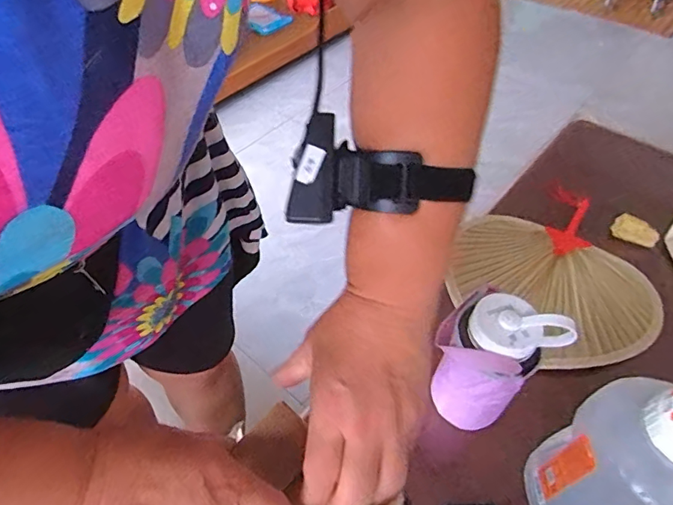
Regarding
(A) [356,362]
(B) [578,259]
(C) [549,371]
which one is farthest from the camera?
(B) [578,259]

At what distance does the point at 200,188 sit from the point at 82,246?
228 millimetres

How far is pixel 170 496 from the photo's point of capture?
0.26 meters

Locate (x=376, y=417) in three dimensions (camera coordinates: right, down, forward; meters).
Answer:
(0.022, 0.099, 0.293)

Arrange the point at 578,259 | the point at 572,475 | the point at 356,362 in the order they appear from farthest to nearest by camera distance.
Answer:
the point at 578,259, the point at 572,475, the point at 356,362

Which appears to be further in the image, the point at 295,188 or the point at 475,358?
the point at 475,358

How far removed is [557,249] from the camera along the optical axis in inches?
30.59

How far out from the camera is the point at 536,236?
0.80 m

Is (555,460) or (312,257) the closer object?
(555,460)

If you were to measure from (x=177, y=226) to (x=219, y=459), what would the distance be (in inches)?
8.75

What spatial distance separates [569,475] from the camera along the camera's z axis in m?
0.46

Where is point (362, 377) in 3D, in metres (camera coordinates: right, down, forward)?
(0.014, 0.075, 0.294)

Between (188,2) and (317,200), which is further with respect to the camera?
(317,200)

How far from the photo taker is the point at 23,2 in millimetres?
153

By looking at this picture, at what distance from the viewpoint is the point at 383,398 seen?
29.4 cm

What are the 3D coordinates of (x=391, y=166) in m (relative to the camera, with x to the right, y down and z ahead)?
(0.030, -0.050, 0.278)

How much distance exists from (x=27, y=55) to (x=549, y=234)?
2.531ft

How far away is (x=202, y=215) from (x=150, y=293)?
0.10 metres

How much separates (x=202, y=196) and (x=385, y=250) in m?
0.24

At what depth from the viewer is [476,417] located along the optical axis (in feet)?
1.90

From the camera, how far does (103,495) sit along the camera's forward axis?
244 mm

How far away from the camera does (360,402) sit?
0.29 meters

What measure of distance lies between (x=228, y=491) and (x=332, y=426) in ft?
0.23
